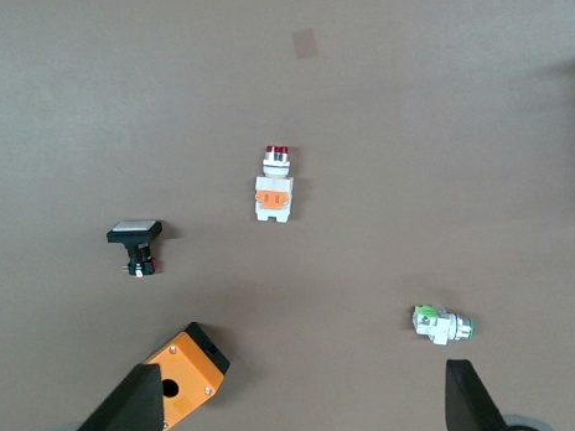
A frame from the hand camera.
If a wipe transition reveals the image starting from the right edge, is the gripper revealed before or after the white cap at (136, 245)?
before
To wedge a folded napkin into the gap between the white cap at (136, 245) and the red button at (274, 187), which side of the white cap at (136, 245) should it go against, from the camera's view: left or right?
right
